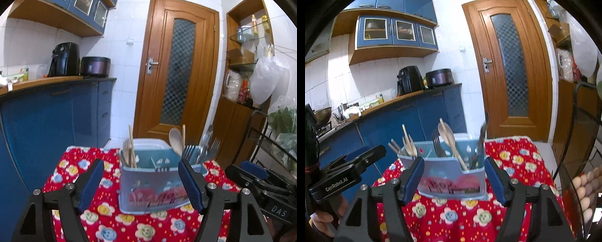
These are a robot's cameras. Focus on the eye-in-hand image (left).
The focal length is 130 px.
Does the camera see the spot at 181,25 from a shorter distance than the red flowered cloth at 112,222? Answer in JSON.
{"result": false}
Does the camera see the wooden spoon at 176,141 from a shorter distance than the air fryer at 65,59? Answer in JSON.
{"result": true}
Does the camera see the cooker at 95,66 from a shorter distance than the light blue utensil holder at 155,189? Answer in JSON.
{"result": false}
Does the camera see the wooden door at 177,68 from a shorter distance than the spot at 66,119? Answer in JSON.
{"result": false}
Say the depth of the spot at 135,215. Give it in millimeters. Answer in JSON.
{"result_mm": 213}
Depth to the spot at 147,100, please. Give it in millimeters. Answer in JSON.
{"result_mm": 1411}
